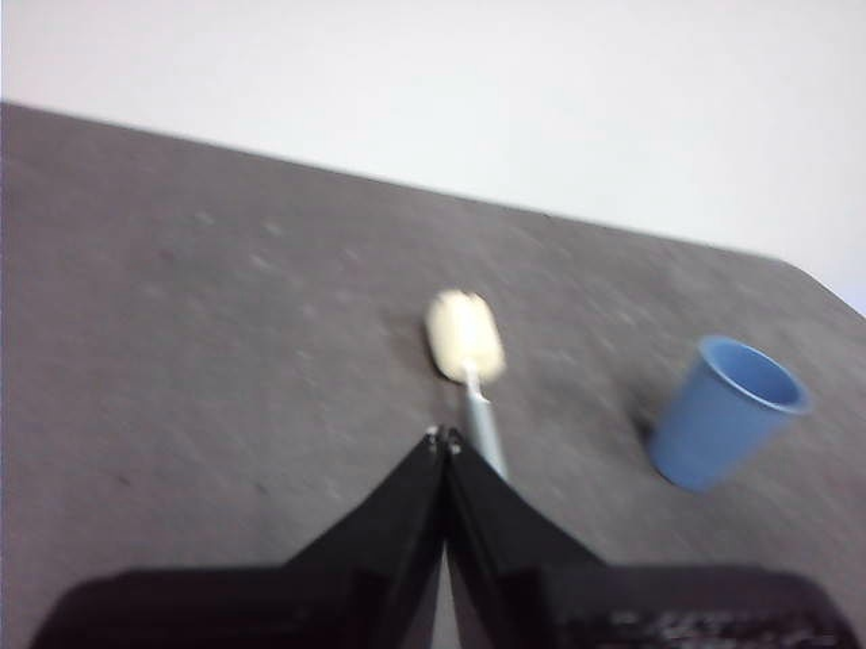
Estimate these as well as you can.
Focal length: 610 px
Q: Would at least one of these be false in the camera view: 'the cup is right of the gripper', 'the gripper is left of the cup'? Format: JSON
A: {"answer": "no"}
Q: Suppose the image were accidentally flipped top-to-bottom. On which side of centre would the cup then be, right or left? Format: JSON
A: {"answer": "right"}
